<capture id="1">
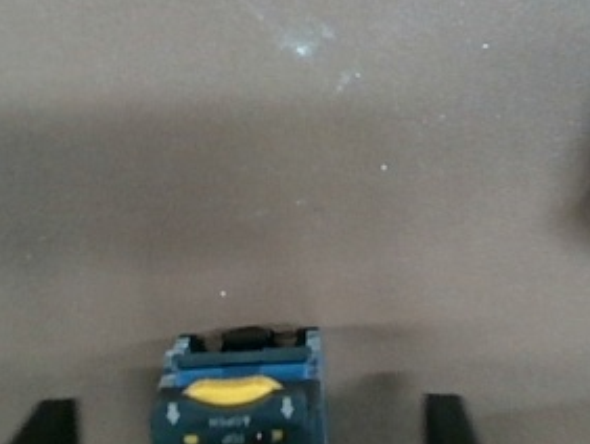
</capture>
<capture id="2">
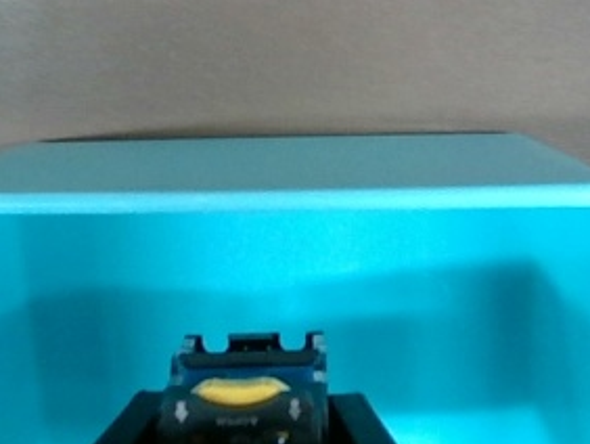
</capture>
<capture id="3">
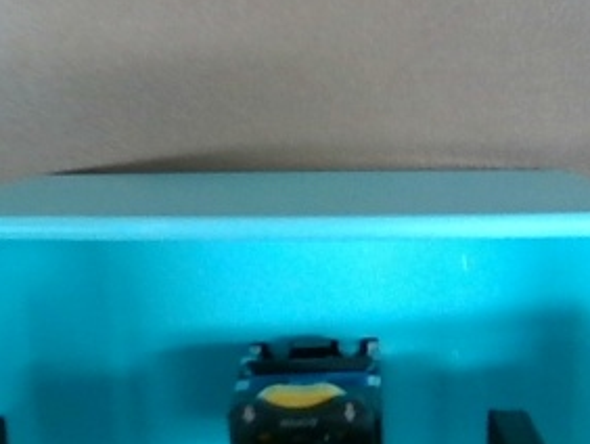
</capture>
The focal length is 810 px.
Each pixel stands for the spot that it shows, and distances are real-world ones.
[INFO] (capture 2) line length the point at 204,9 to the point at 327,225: 60 millimeters
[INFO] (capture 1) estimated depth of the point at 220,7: 152 millimeters
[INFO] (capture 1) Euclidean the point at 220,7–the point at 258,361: 66 millimeters
